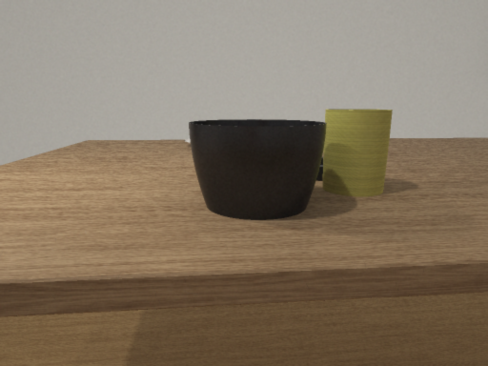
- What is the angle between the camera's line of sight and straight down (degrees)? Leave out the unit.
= 77
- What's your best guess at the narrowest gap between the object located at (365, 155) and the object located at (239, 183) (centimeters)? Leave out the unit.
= 4
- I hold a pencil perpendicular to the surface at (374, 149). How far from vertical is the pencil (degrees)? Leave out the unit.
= 89
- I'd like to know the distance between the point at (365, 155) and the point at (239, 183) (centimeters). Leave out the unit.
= 20
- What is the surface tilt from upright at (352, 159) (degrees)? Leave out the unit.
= 1
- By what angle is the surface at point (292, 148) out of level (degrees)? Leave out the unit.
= 85
